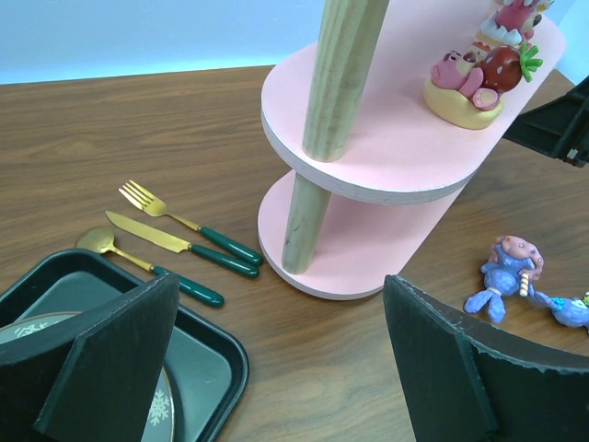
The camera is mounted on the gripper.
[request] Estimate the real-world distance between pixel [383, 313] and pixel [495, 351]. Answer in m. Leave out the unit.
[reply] 0.324
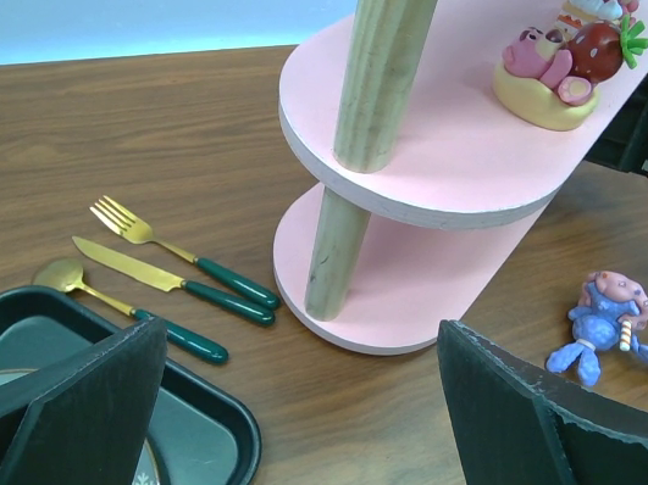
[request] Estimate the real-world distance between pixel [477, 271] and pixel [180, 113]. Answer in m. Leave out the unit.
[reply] 0.362
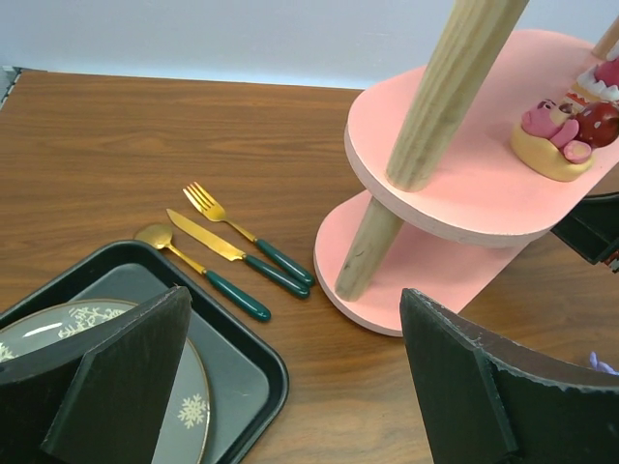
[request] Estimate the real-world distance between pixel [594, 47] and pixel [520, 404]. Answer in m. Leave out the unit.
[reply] 0.518
